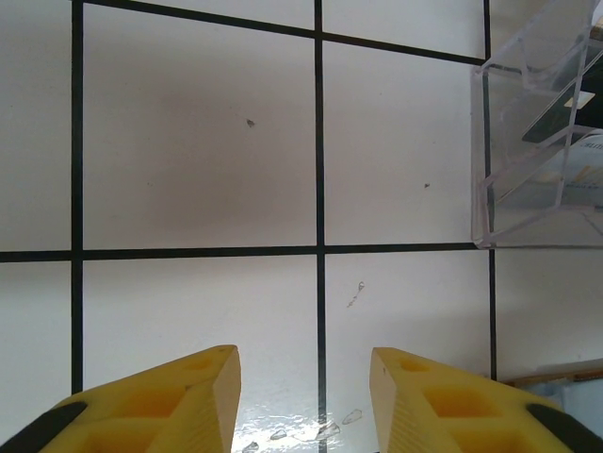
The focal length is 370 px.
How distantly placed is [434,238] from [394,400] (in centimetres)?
13.3

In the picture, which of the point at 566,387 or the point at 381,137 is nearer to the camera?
the point at 381,137

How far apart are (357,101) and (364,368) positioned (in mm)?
128

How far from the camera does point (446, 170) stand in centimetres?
19.4

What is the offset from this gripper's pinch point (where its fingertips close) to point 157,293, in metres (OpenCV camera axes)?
(-0.059, -0.008, 0.056)

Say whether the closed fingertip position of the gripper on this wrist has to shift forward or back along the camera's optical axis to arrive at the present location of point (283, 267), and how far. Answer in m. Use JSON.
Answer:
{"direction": "forward", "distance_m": 0.072}

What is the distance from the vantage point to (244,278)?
0.161 meters

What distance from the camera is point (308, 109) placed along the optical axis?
172 mm

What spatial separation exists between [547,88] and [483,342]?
0.424 ft

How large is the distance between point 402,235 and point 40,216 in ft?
0.510

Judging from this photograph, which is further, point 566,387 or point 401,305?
point 566,387

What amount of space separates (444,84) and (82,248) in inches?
7.38

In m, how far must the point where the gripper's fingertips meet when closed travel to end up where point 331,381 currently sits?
0.087

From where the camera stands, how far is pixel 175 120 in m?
0.154

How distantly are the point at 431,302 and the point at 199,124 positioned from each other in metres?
0.140

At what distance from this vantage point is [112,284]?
14.5 centimetres

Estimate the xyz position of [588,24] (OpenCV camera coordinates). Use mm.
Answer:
(119, -84, 153)

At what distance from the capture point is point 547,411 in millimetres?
61

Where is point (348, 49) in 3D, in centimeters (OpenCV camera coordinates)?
(2.3, -8.6, 17.8)

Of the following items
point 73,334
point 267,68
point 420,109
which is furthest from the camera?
point 420,109

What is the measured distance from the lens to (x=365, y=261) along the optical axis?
17.8 cm

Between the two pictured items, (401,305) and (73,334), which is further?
(401,305)

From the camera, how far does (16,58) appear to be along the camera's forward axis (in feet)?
0.450

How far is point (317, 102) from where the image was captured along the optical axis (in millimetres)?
173

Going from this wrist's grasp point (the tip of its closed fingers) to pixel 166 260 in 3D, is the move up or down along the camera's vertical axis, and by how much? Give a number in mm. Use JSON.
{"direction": "up", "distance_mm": 21}

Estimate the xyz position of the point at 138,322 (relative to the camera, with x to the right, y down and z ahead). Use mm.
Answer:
(-64, 37, 148)

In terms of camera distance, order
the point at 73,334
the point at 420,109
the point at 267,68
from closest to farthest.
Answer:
the point at 73,334, the point at 267,68, the point at 420,109
